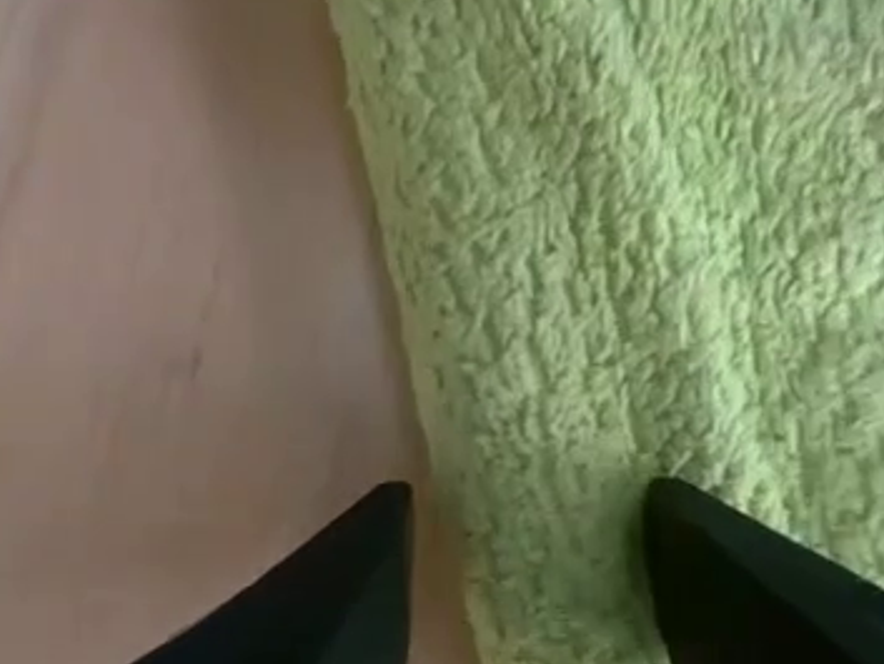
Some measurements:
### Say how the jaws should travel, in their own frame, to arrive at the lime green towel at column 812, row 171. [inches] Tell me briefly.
1.9 inches to the right, 1.6 inches up and 1.6 inches forward to get there.

